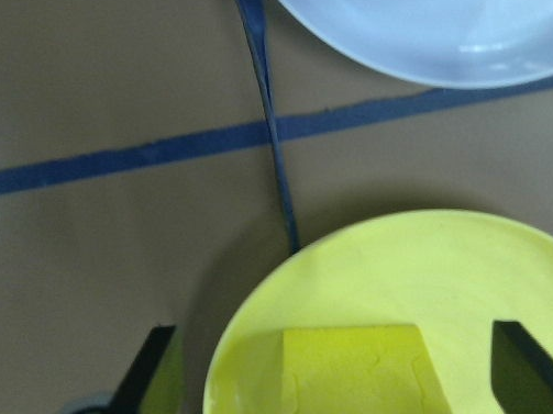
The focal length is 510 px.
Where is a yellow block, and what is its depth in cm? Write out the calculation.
Location: (340, 370)
Opposite edges: (283, 369), (433, 369)
Span in pixels = 433 − 283 = 150 px
Actual span ≈ 6.1 cm
Depth = focal length × actual span / span in pixels = 510 × 6.1 / 150 = 20.7 cm
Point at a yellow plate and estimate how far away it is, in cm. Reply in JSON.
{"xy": [444, 271], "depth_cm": 22.4}
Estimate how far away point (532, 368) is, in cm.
11.9
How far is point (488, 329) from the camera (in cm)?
23.2
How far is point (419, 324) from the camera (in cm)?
23.0
